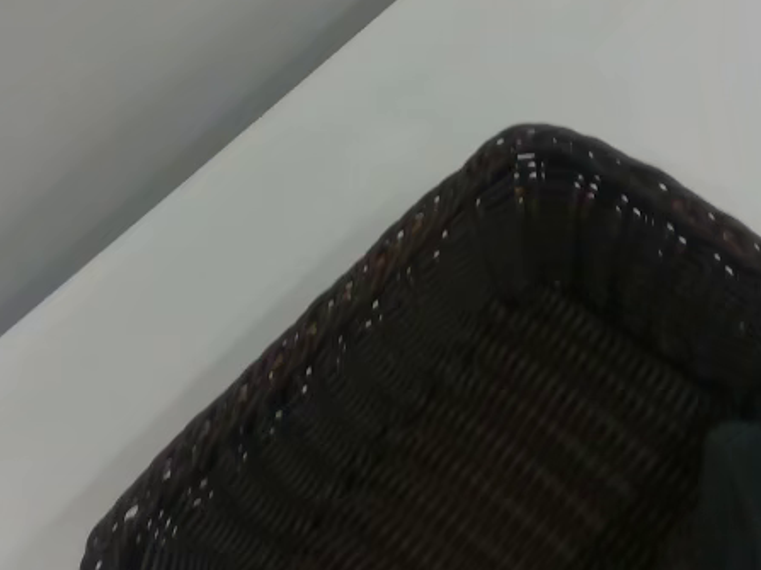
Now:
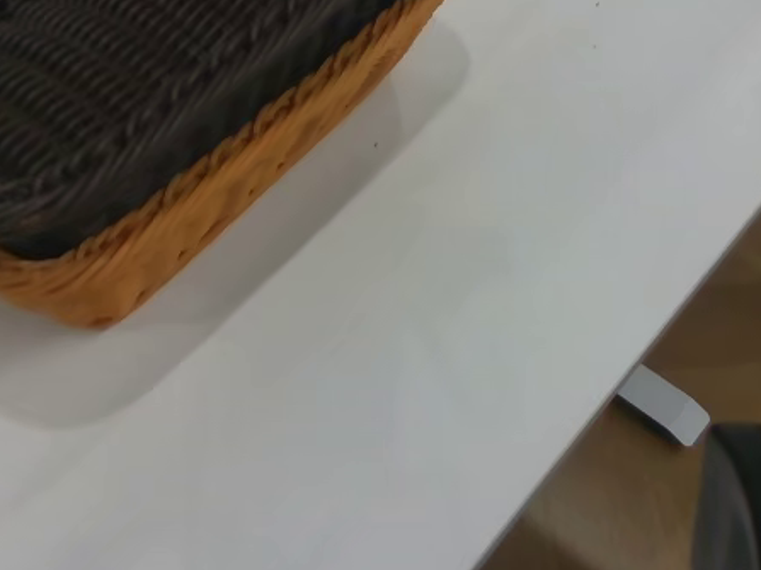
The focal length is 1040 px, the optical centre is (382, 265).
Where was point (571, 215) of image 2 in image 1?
out of view
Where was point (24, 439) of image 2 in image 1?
out of view
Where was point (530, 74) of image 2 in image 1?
out of view
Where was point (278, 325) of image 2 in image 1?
out of view
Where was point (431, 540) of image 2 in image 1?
out of view
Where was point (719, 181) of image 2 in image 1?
out of view
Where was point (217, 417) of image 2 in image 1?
out of view
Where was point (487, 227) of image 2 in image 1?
out of view
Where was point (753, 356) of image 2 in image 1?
out of view
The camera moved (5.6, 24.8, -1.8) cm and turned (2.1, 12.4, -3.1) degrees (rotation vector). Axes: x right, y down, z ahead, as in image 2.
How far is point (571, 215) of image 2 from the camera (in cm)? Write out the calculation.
Same point in image 1: out of view, so can't triangulate
Estimated depth ≈ 49.7 cm
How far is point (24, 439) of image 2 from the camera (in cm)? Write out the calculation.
Same point in image 1: out of view, so can't triangulate
Estimated depth ≈ 41.4 cm
